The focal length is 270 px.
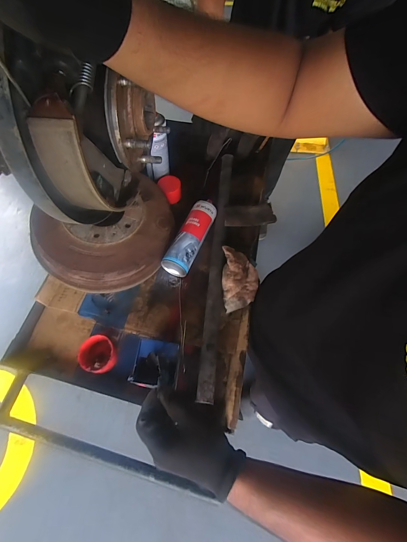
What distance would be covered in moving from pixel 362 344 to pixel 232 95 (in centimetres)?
25.2

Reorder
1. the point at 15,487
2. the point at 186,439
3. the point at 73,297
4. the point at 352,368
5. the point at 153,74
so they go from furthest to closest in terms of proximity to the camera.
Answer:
the point at 15,487
the point at 73,297
the point at 186,439
the point at 352,368
the point at 153,74

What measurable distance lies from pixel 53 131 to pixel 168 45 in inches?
5.67

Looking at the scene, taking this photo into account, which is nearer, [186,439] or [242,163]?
[186,439]

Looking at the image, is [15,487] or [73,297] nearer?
[73,297]

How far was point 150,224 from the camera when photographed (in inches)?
23.73

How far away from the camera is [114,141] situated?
1.030ft

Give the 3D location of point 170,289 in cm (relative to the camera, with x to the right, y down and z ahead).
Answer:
(-8.1, 3.6, 63.3)

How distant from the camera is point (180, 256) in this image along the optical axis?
60.1 cm

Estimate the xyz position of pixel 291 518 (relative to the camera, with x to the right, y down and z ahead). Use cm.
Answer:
(9.1, 25.9, 33.0)

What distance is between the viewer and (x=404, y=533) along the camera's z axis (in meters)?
0.319

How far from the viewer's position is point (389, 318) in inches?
8.56

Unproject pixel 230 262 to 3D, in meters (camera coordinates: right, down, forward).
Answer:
(0.056, -0.027, 0.612)

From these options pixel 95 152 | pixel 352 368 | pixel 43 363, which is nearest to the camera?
pixel 352 368

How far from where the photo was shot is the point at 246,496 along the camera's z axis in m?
0.342

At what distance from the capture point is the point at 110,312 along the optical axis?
0.604 m

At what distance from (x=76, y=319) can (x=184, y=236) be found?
1.016 feet

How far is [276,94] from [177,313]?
0.465m

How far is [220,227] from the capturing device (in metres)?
0.688

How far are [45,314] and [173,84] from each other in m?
0.583

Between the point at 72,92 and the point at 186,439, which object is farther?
the point at 186,439

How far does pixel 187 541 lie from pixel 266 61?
158.0 cm

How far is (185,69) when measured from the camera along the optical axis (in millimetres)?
206
